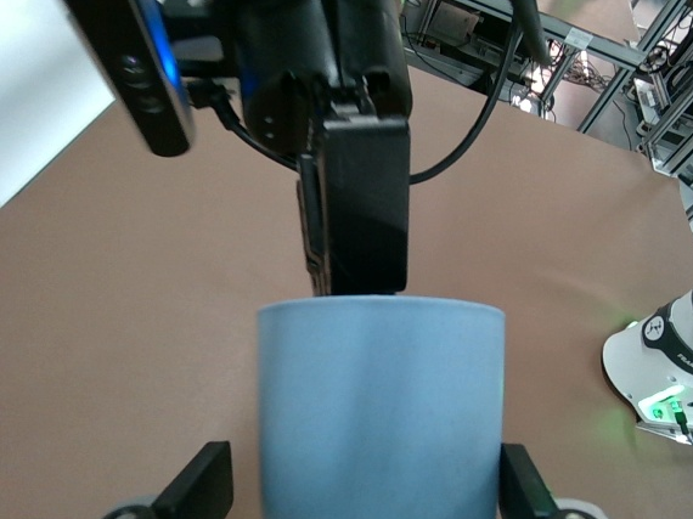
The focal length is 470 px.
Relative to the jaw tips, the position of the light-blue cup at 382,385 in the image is higher.
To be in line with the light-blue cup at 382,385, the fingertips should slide 0.8 cm right.
